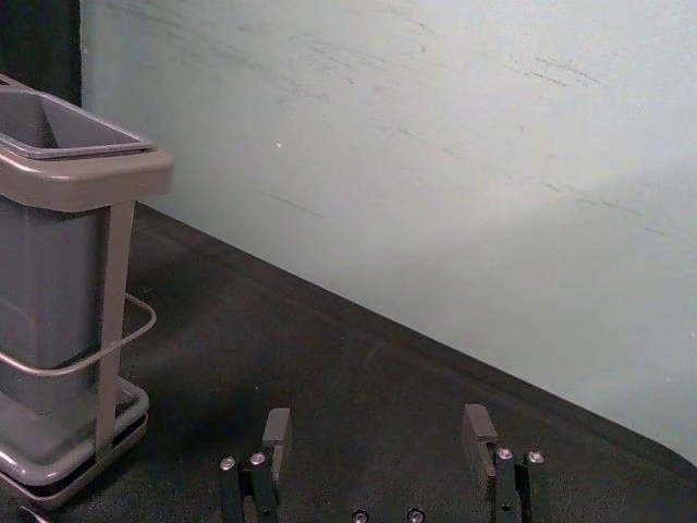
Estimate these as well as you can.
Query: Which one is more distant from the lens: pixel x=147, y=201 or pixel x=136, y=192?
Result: pixel x=147, y=201
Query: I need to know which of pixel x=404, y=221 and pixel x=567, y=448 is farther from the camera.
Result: pixel x=404, y=221
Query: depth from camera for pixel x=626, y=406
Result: 700 millimetres
